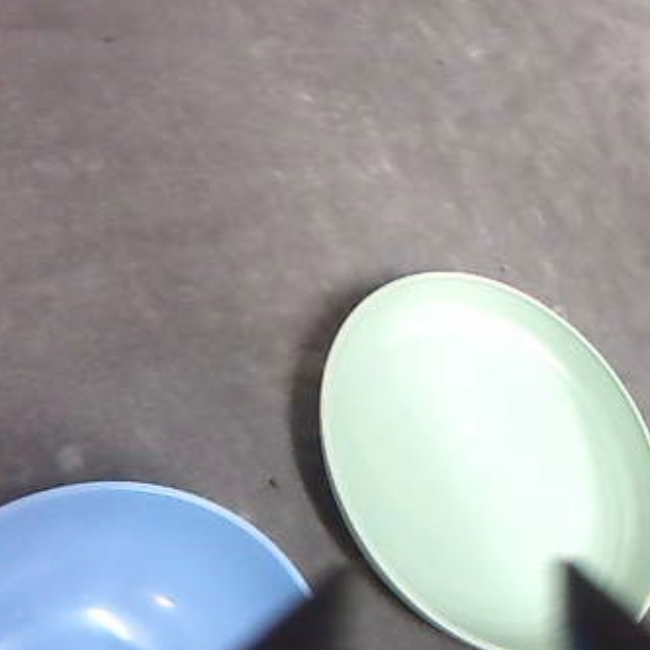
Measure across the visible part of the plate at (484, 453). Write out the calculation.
Physical size ~ 16.4 cm
Edges: (382, 286), (557, 578)
Apparent size = sqrt((557 - 382)**2 + (578 - 286)**2) = 340 px
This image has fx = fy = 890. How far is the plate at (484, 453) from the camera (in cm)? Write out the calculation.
Distance = focal length * physical size / apparent size = 890 * 16.4 / 340 = 42.9 cm
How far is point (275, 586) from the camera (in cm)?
31.2
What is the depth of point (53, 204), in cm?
38.1
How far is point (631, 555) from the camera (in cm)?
45.1
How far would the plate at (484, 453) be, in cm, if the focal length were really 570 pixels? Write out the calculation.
Distance = focal length * physical size / apparent size = 570 * 16.4 / 340 = 27.5 cm
